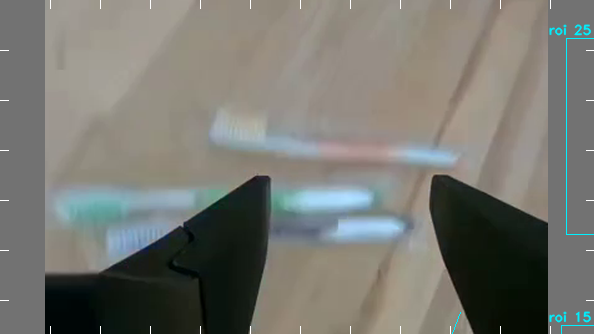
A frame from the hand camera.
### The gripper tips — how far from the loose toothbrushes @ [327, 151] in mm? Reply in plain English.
From the end effector fingertips to the loose toothbrushes @ [327, 151] it is 149 mm.

